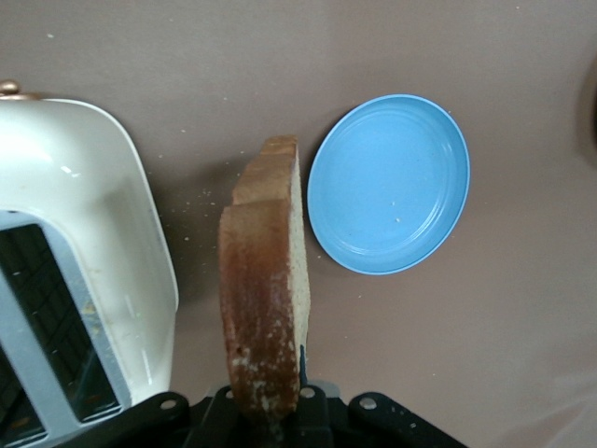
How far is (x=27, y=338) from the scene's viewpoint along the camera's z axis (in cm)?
19.8

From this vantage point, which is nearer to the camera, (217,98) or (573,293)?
(217,98)

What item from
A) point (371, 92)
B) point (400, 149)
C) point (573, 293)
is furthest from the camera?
point (573, 293)

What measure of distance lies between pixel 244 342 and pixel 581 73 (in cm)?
55.7

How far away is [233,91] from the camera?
338mm

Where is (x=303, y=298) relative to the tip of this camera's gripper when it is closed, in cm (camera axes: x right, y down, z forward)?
(1.1, -2.4, 3.1)

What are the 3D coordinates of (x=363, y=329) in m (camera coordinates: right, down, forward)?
(0.080, 0.131, 0.469)

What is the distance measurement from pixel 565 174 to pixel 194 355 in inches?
21.20

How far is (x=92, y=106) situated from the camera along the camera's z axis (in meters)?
0.29

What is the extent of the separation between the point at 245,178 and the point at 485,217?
43.0 centimetres

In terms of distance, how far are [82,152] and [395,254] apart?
34.2cm

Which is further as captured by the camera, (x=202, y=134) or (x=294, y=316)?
(x=202, y=134)

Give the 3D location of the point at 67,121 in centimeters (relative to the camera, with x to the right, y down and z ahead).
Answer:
(-13.2, -6.0, 20.2)

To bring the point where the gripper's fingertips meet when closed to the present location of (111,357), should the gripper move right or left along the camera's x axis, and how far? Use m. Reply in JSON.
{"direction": "left", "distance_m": 0.103}

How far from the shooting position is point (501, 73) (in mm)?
417

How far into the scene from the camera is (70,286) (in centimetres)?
19.6

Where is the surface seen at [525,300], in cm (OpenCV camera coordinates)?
(34.1, 11.0, 54.6)

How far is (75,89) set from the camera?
30.0 cm

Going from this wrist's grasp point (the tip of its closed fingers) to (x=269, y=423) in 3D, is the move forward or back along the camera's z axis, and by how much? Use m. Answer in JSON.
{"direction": "back", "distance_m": 0.064}

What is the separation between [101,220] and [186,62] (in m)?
0.19

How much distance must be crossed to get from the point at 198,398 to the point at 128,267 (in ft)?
0.93

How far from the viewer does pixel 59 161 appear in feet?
0.58

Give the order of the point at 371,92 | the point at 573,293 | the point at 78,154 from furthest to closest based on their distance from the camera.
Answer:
the point at 573,293
the point at 371,92
the point at 78,154

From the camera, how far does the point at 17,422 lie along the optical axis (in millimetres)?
228

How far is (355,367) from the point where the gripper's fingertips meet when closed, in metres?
0.35

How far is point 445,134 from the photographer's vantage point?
40.2cm

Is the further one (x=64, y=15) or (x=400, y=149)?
(x=400, y=149)
